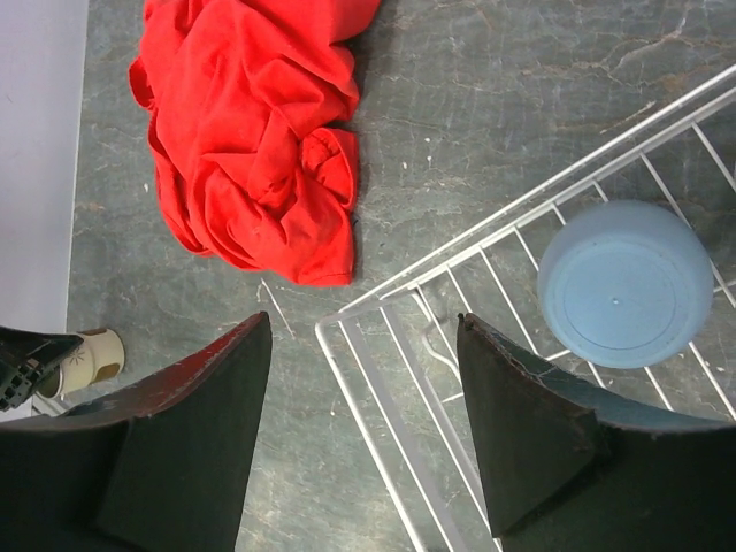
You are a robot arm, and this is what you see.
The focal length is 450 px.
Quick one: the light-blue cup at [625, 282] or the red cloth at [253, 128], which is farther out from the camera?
The red cloth.

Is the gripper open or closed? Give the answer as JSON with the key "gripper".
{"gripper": "open"}

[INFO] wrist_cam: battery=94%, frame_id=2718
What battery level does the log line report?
94%

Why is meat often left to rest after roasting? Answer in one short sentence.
Resting helps the meat keep its juices when it is cut.

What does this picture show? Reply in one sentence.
A gripper's two dark fingers reach over a white wire rack holding a round blue object, with a crumpled red cloth and a small cream-and-brown item on the dark grey surface nearby.

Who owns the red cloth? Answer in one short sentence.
The photo can't tell me who owns the red cloth.

